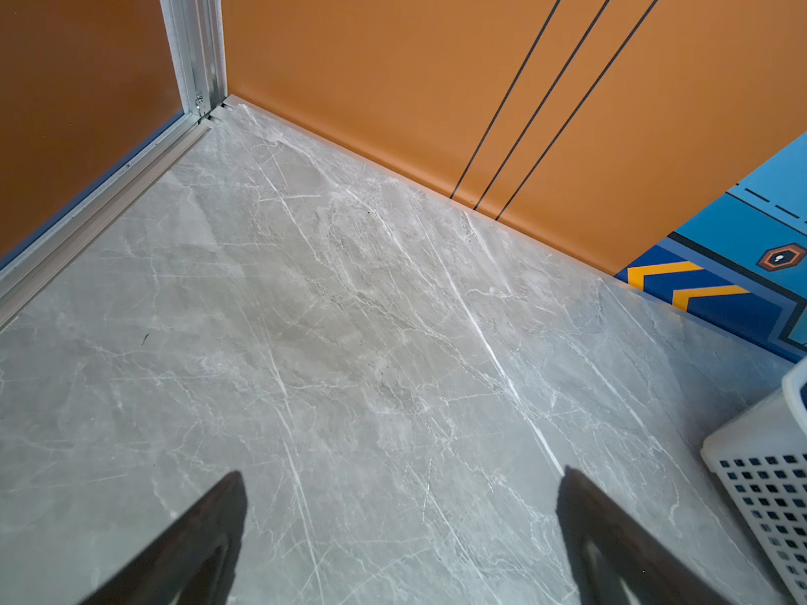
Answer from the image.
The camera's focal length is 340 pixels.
How far left or right of the fingertips is the white perforated basket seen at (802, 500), in centimetres? No need to be exact.
right 34

Can you tell how far the white perforated basket is from the camera, in centimetres? No need to be exact. Just the number.
29

In the wrist cam, what up/down offset separates the end effector's pointing axis from the white perforated basket, in centimetres? No need to be exact.
down 19

